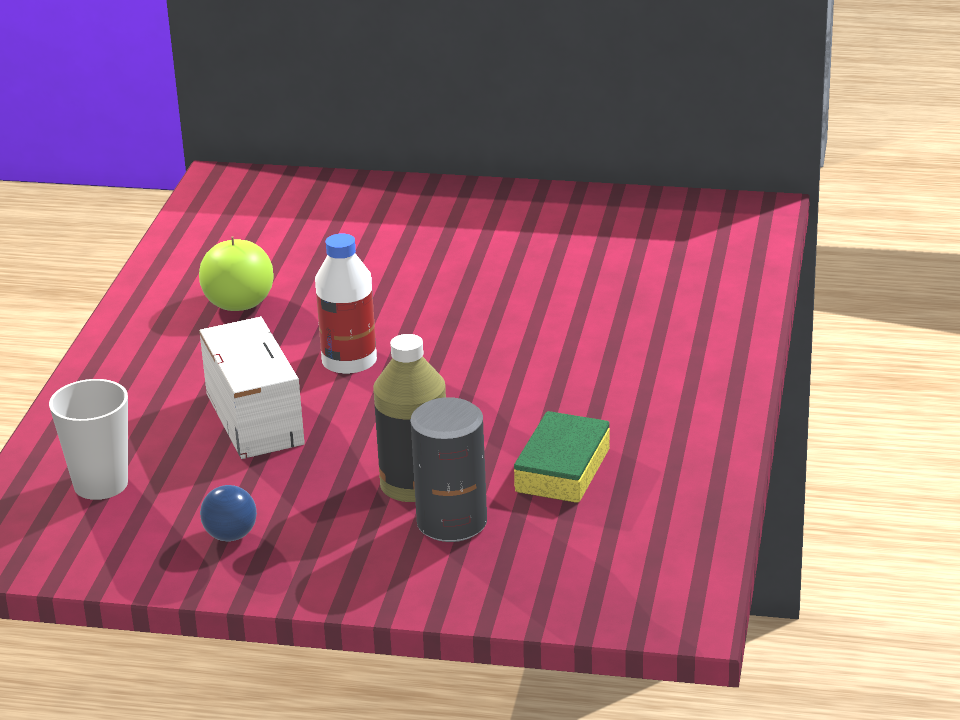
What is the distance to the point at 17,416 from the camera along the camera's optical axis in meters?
3.515

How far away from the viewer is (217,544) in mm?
2132

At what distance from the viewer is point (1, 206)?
412.3 cm

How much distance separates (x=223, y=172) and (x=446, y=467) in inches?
33.16

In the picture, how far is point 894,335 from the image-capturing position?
11.902ft

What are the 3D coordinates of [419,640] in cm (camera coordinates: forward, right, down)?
(201.3, -5.3, 24.7)

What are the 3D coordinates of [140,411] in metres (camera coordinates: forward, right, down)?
(2.335, -0.346, 0.053)

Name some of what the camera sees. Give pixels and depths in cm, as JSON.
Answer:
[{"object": "cup", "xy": [93, 435], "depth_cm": 215.4}, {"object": "bottle", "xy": [397, 411], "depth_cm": 212.8}]

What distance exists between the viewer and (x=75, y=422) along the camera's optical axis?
2144mm

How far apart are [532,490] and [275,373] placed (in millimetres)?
281

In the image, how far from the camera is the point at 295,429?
225.8 cm

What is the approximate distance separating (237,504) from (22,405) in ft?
4.972

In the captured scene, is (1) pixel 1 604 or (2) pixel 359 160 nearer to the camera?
(1) pixel 1 604

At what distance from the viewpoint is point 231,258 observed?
2462 millimetres

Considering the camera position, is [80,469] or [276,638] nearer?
[276,638]

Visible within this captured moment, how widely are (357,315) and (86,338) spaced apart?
31.9 cm

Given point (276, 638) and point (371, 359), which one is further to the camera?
point (371, 359)

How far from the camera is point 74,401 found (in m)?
2.205
